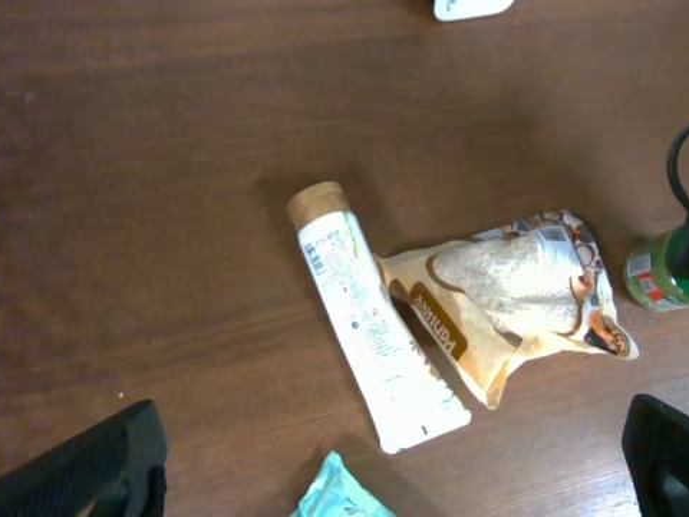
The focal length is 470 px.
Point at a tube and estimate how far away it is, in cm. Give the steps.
Pixel: (416, 408)
Endpoints: (324, 182), (428, 438)
Size in pixels = sqrt((428 - 324)**2 + (438 - 182)**2) = 276 px
Real size ~ 20.7 cm
Depth = focal length * real size / size in pixels = 470 * 20.7 / 276 = 35.2 cm
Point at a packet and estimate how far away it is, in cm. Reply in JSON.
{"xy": [505, 289], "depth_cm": 38.6}
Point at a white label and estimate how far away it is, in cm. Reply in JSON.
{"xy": [640, 264], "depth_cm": 40.5}
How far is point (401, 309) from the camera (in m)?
0.392
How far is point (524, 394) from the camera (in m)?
0.396
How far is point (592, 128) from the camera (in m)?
0.470
